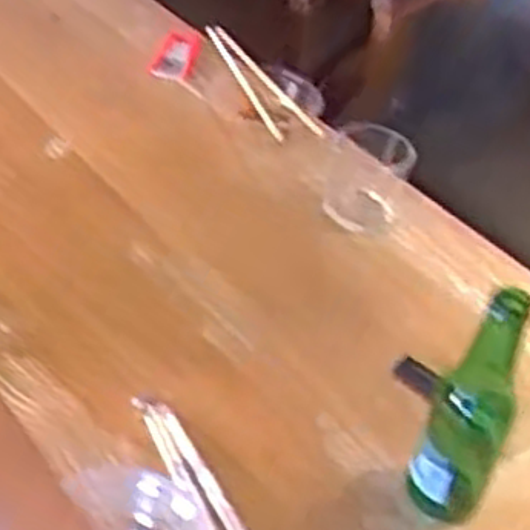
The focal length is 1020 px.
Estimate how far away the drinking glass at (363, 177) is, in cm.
93.6
